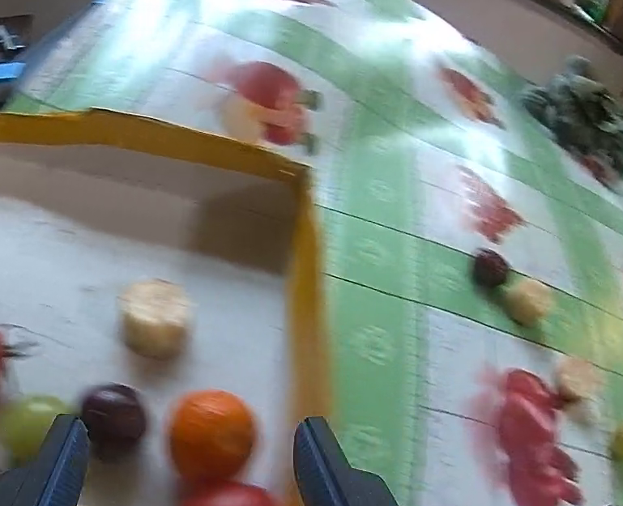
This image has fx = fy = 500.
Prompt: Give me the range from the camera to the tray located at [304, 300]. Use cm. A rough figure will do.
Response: About 22 cm.

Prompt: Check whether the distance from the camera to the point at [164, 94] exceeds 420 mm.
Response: Nope.

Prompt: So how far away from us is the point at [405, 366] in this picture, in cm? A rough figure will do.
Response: About 24 cm.

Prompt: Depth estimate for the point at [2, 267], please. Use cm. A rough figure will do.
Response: About 20 cm.

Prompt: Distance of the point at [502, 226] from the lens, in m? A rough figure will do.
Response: About 0.37 m.

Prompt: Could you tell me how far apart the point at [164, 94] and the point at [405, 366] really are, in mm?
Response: About 227 mm.

